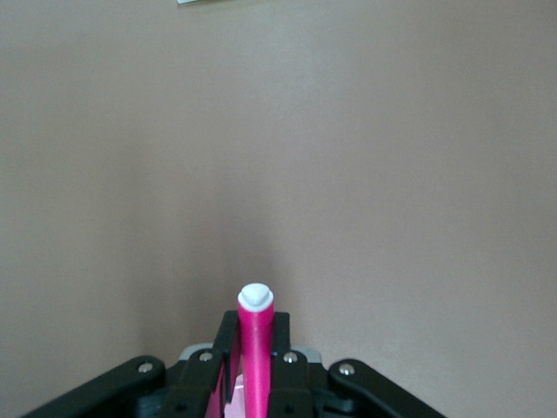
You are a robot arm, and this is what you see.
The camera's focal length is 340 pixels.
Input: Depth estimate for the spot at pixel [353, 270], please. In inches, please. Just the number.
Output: 11.8
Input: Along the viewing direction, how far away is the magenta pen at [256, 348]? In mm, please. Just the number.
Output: 139
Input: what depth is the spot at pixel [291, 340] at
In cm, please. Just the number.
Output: 28.1
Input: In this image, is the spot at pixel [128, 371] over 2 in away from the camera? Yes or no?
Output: Yes.
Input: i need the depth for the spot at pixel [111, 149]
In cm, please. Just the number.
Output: 35.2
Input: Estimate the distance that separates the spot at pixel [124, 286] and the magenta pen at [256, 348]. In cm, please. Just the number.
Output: 20.8
